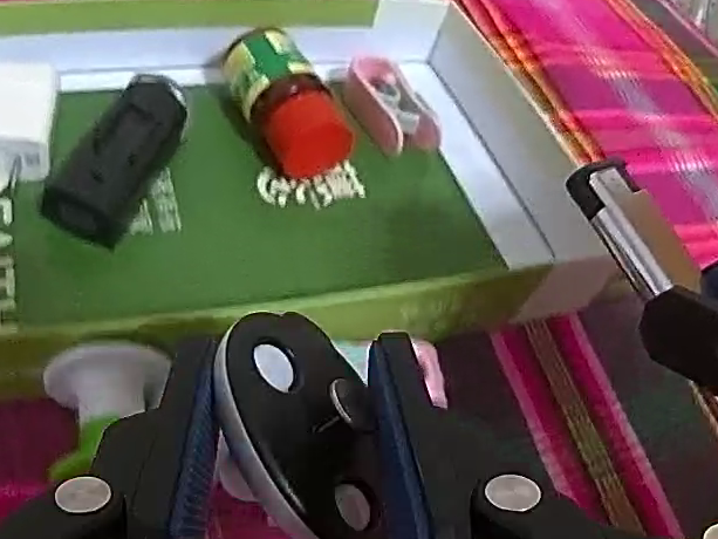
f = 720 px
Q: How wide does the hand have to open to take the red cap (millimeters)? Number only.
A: 28
